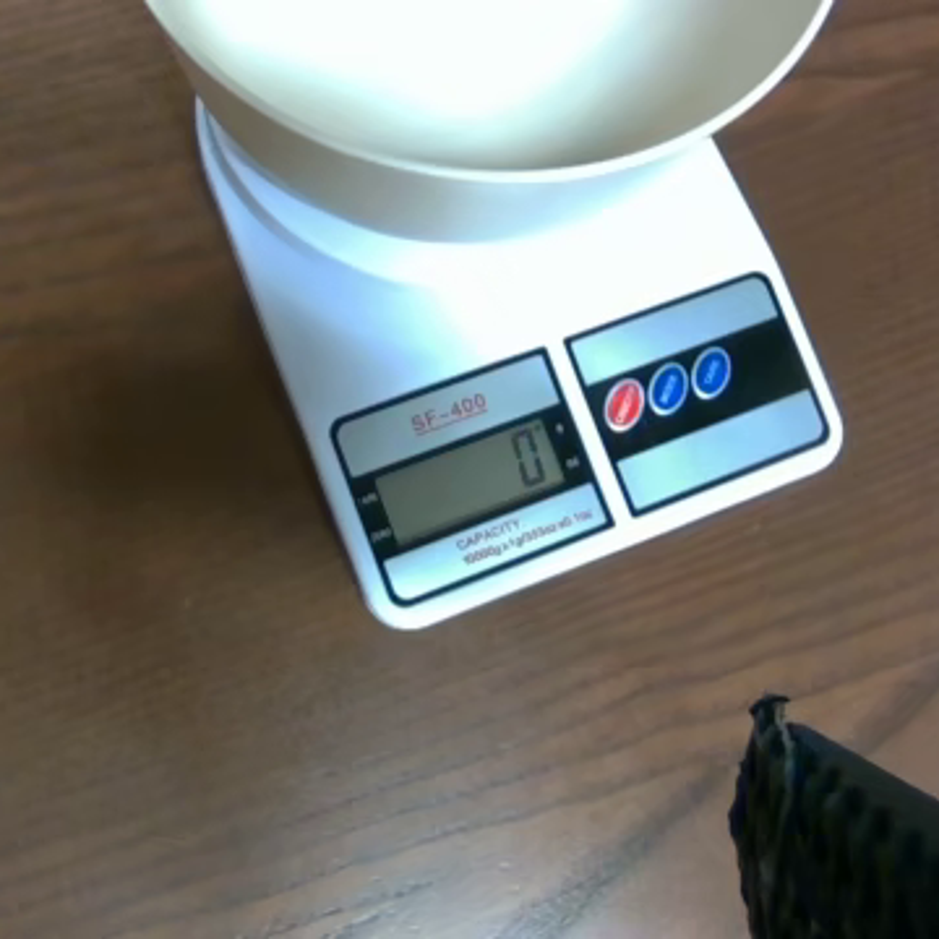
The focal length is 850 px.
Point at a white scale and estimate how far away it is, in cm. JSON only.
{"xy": [556, 387], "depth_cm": 24.4}
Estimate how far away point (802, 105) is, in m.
0.293
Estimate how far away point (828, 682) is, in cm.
24.8
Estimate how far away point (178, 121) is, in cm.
28.0
